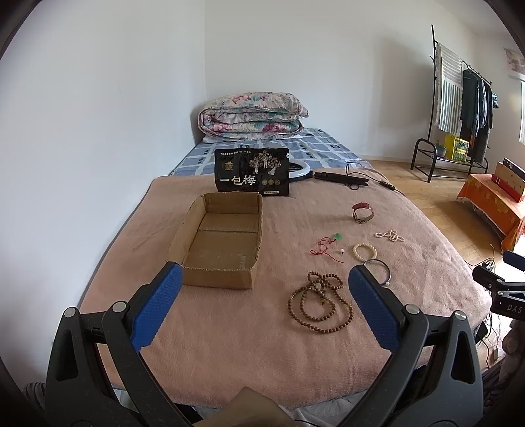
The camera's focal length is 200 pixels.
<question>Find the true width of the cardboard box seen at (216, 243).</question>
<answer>7.4 inches</answer>
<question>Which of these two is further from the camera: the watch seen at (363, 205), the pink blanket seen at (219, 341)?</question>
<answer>the watch</answer>
